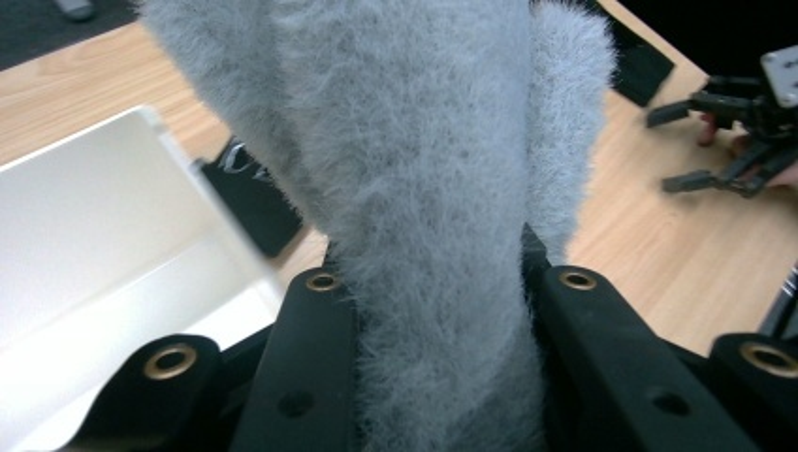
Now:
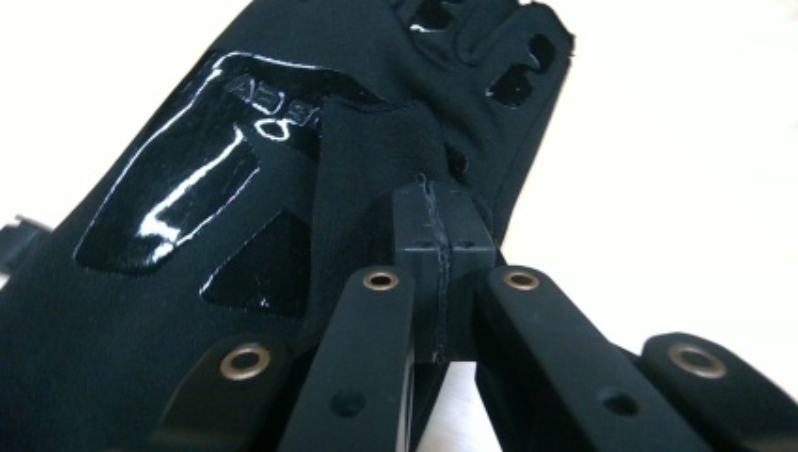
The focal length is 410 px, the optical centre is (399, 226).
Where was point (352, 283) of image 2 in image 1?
on the gripper
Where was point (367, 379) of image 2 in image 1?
on the gripper
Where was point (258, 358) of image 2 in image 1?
on the gripper
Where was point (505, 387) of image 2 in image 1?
on the gripper
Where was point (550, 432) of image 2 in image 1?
on the gripper
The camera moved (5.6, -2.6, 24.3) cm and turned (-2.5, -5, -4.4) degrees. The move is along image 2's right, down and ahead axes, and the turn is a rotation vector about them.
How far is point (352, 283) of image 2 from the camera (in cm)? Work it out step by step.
In image 1: it moves with the camera, so can't triangulate
Estimated depth ≈ 7.6 cm
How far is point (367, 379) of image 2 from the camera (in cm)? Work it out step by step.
In image 1: it moves with the camera, so can't triangulate
Estimated depth ≈ 5.4 cm
